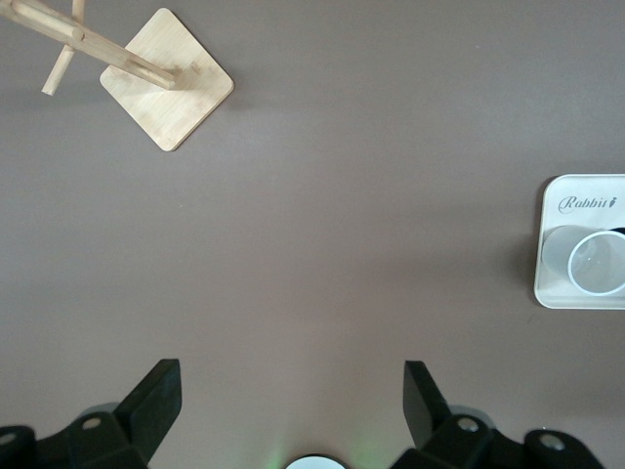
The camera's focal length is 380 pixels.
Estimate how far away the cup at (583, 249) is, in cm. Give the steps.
Actual size ≈ 9.7 cm
Endpoints: (583, 227), (583, 291)
Size in the image = 291 - 227 = 64 px
Distance from the camera = focal length × actual size / size in the image = 380 × 9.7 / 64 = 57.6 cm
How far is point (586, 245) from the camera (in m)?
0.610
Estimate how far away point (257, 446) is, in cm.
71.9
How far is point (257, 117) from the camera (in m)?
0.610
